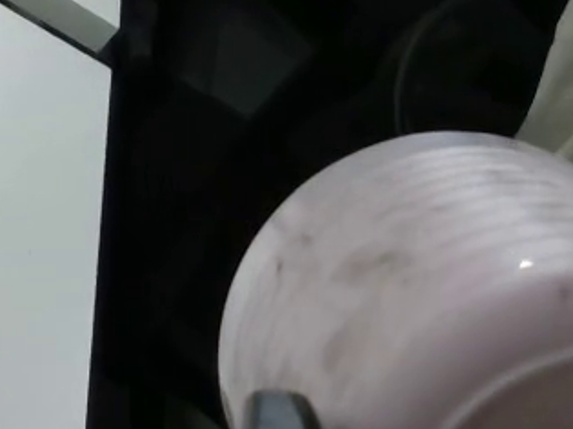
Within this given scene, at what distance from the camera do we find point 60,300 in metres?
0.674

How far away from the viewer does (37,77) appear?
2.652 ft

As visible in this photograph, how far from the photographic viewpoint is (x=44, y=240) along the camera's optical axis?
699mm

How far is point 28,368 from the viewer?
0.619 metres

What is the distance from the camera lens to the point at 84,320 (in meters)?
0.677

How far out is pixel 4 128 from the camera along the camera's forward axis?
74.3cm

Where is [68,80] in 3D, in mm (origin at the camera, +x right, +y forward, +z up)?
(-168, 836, 104)

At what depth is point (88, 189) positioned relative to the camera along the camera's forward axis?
76.5 centimetres

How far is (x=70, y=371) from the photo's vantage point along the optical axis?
640 mm
